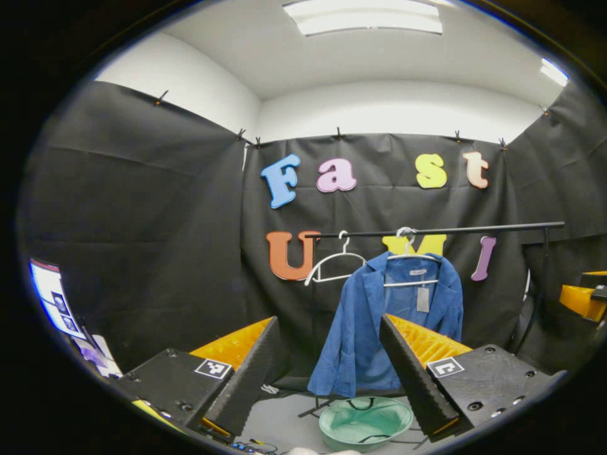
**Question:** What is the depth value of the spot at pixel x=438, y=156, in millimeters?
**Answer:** 911mm

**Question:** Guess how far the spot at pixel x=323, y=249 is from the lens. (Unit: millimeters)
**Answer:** 1068mm

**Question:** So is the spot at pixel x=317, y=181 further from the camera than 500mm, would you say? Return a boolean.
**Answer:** true

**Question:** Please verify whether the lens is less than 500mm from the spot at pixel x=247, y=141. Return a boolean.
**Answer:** false

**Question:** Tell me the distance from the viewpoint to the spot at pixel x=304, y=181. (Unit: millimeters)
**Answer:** 1157mm

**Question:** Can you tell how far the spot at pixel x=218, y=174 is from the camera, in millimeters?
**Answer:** 1046mm

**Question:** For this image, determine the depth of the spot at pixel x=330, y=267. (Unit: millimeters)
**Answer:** 1039mm

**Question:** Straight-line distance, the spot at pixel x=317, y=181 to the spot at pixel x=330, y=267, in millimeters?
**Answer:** 549mm

